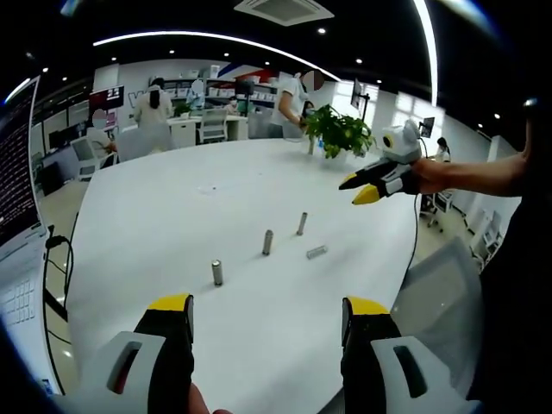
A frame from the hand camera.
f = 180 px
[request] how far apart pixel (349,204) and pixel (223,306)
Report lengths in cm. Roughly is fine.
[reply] approx 52 centimetres
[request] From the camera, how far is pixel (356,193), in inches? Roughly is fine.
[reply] Around 27 inches.
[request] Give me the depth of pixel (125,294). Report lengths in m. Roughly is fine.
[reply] 0.22 metres from the camera.
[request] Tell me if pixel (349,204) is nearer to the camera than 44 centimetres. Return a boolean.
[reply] false
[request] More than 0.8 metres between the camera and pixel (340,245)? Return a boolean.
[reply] false
